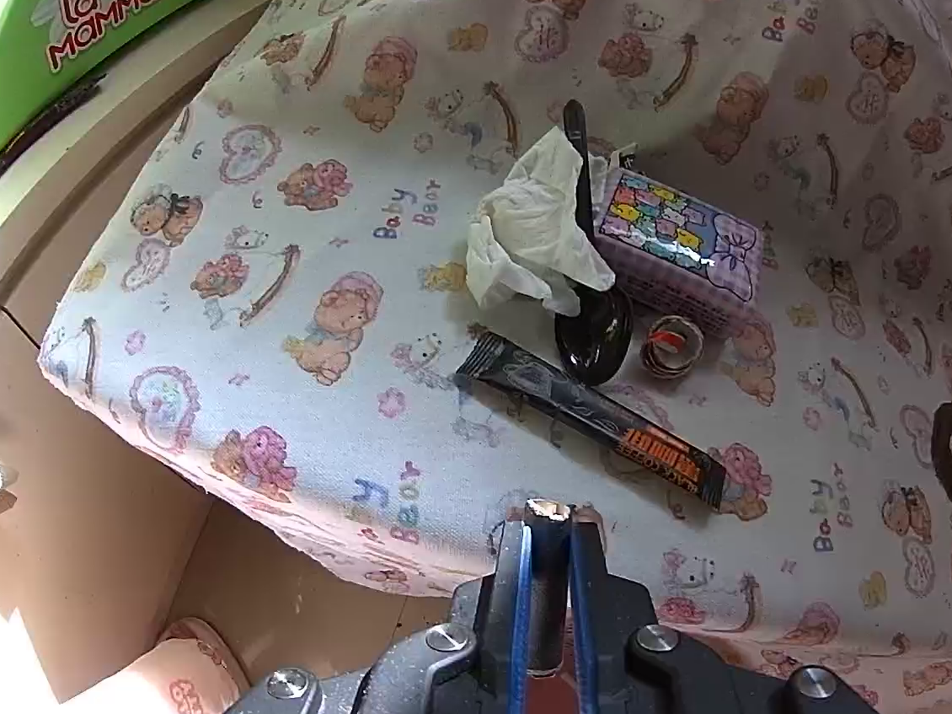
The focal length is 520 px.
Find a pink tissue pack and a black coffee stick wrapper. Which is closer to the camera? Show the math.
Pink tissue pack: pixel (686, 241), depth ≈ 19.0 cm
Black coffee stick wrapper: pixel (590, 421), depth ≈ 17.0 cm
Comparison: 17.0 < 19.0
Closer: black coffee stick wrapper
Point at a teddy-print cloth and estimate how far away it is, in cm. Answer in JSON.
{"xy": [312, 312], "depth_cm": 17.6}
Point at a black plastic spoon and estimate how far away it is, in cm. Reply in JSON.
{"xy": [594, 330], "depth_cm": 18.0}
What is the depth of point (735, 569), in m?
0.164
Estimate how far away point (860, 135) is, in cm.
20.3
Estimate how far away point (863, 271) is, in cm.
25.2
